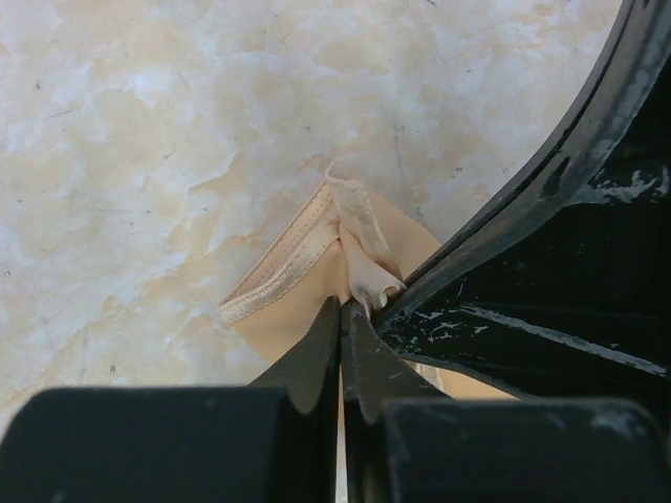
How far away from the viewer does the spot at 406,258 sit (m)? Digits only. 0.172
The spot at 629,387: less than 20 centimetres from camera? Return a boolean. True
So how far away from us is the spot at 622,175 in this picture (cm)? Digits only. 7.5
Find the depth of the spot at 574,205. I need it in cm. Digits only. 8.5
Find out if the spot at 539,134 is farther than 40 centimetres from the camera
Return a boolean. False
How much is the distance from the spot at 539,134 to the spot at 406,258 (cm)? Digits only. 10.0
